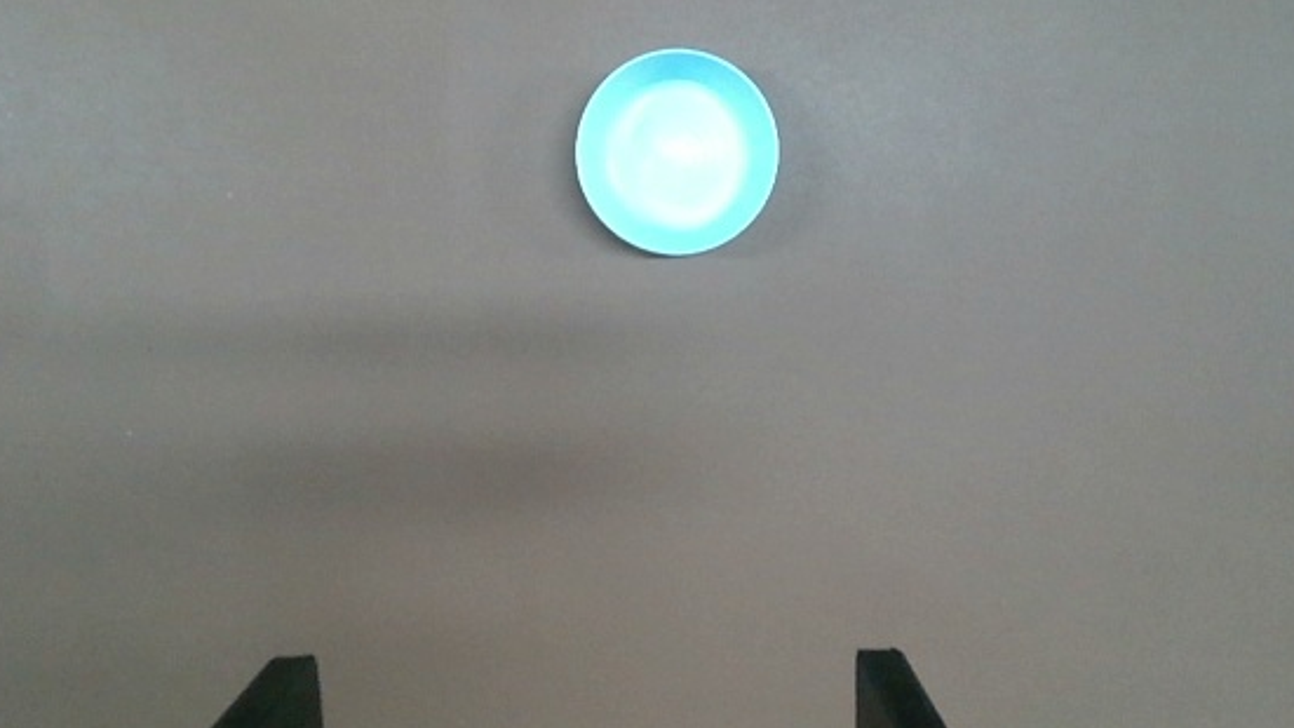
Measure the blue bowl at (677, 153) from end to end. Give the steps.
Real size ≈ 12.5 cm
Endpoints: (677, 48), (677, 257)
Size in the image = 257 − 48 = 209 px
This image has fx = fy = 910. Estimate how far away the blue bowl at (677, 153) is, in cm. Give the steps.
Depth = focal length × real size / size in the image = 910 × 12.5 / 209 = 54.4 cm
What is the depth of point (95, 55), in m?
0.572
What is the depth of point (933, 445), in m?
0.603
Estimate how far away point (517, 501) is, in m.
0.612
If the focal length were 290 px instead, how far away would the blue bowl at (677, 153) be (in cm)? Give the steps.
Depth = focal length × real size / size in the image = 290 × 12.5 / 209 = 17.3 cm
